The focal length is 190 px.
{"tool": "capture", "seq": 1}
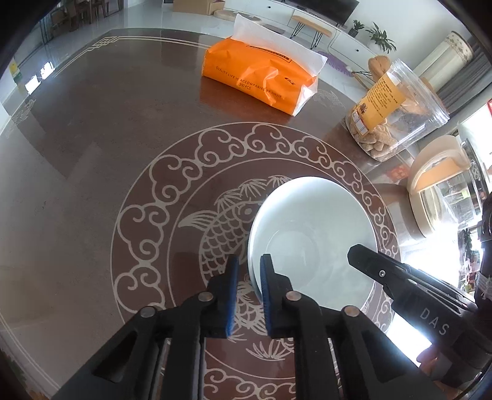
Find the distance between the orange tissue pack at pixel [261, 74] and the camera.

18.9cm, roughly.

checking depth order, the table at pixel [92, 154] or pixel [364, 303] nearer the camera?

Pixel [364, 303] is in front.

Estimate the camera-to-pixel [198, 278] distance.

14.7cm.

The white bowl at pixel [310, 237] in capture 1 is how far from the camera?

Roughly 16.4cm.

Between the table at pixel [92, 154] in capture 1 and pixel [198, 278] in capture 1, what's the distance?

Roughly 17.4cm in a straight line.

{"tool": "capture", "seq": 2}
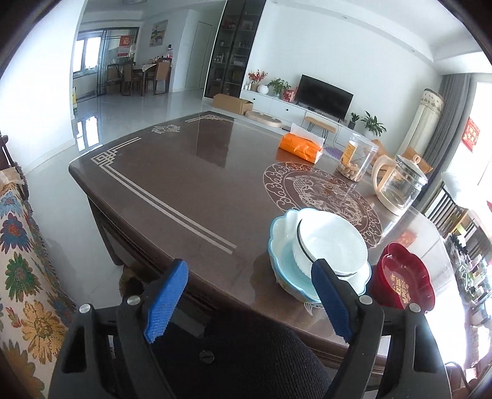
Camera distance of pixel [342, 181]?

59.2cm from the camera.

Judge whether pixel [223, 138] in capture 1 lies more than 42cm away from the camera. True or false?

false

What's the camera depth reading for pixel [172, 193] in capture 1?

16.1cm from the camera.

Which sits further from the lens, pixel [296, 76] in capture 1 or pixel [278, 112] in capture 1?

Farther: pixel [278, 112] in capture 1

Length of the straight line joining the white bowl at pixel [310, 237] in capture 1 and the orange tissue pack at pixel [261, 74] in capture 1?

It comes to 19.8cm.

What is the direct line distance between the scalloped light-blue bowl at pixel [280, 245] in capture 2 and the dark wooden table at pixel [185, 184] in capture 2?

It's about 24.4cm.

